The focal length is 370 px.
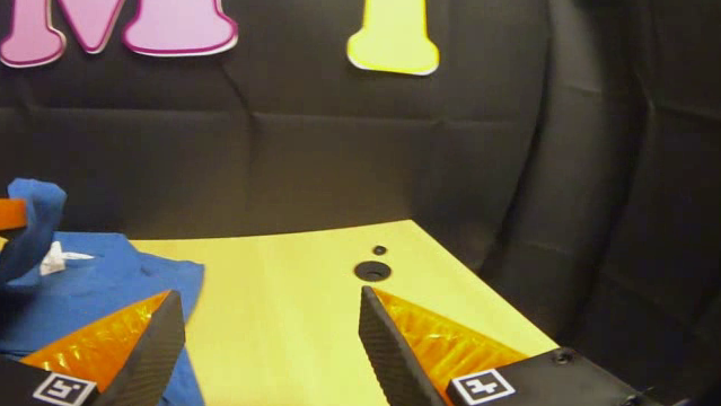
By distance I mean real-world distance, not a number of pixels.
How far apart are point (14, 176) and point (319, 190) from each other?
0.50 m

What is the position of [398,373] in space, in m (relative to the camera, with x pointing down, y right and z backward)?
(0.061, 0.015, -0.107)

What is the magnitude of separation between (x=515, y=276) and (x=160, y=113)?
2.485 feet

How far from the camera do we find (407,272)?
0.49 metres

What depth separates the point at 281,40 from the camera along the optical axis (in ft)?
1.41

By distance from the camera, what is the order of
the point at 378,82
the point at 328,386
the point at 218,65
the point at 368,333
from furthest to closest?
the point at 378,82, the point at 218,65, the point at 328,386, the point at 368,333

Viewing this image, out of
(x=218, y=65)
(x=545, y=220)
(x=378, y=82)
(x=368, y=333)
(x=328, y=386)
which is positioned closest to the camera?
(x=368, y=333)

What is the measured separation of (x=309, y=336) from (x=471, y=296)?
0.20 m

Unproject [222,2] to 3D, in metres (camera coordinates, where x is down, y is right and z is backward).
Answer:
(-0.279, -0.159, -0.373)

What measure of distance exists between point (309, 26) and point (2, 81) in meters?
0.46

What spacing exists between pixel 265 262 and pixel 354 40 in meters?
0.37

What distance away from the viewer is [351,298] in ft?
1.40

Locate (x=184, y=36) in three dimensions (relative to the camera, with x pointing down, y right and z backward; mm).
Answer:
(-230, -209, -376)

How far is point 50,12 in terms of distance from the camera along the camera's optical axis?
0.947ft

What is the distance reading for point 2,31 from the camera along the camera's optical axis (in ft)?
0.88

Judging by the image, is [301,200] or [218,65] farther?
[301,200]

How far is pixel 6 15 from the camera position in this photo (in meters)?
0.26

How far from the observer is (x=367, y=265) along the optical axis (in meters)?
0.50

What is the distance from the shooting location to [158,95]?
41.0 cm

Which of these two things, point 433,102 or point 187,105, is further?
point 433,102

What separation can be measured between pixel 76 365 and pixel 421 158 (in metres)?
0.59

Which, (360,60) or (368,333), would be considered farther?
(360,60)

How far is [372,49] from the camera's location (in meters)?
0.48
